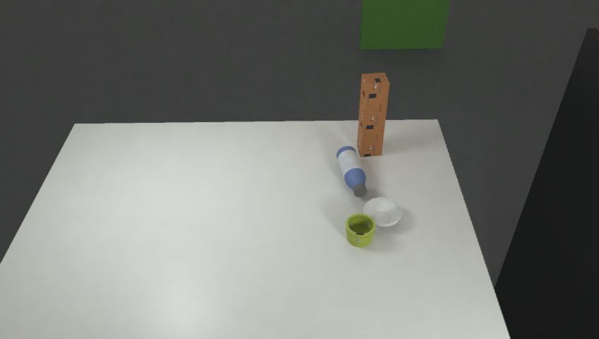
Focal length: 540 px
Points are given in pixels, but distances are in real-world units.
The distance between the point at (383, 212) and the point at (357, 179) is 91 millimetres.
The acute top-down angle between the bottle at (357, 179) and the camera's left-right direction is 80°.
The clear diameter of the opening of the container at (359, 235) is 52 millimetres.
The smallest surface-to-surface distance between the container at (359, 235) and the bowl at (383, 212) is 7 millimetres.
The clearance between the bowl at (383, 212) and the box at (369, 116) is 169 millimetres.
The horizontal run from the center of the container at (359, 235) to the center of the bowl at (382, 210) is 77 millimetres.
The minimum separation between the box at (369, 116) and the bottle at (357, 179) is 17 millimetres.
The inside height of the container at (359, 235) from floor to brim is 35 millimetres.
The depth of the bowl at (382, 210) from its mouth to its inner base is 22 millimetres.
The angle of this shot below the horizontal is 41°.
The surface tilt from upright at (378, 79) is 90°.
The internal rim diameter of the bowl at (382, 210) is 79 millimetres.
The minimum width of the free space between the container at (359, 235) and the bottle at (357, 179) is 80 millimetres.
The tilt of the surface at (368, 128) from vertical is 0°.
